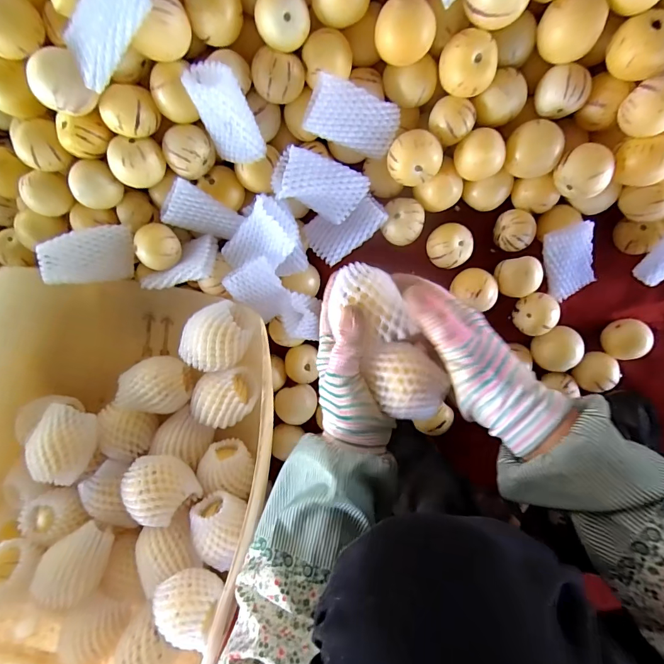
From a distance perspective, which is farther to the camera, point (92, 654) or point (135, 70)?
point (92, 654)

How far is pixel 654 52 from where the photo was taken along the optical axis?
0.33 m

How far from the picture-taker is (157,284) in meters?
0.43

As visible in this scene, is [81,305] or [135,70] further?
[81,305]

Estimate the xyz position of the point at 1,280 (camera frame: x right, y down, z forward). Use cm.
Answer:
(-32.6, -5.1, 39.1)

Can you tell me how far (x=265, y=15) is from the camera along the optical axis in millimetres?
322

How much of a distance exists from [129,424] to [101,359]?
4.37 inches

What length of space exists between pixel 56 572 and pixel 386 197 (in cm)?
51.1

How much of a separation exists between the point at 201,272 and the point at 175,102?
6.19 inches

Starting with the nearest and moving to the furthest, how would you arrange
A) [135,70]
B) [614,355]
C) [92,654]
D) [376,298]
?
[376,298] < [135,70] < [92,654] < [614,355]

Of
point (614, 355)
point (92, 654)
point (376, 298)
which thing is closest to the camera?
point (376, 298)

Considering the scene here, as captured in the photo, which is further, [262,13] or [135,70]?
[135,70]

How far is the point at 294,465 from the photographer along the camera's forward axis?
1.096 feet

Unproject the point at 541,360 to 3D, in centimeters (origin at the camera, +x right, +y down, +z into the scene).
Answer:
(25.1, 3.4, 47.8)

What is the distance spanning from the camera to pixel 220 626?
36.1 cm

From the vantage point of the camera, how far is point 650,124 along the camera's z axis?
345 mm

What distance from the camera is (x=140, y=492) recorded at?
1.276ft

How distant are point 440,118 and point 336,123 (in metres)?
0.10

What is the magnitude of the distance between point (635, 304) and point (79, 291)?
646 mm

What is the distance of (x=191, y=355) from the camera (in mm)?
408

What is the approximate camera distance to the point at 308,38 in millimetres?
342

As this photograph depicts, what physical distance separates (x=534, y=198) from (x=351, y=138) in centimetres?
20.7

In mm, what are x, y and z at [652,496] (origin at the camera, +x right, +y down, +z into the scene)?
(198, 102, 248)
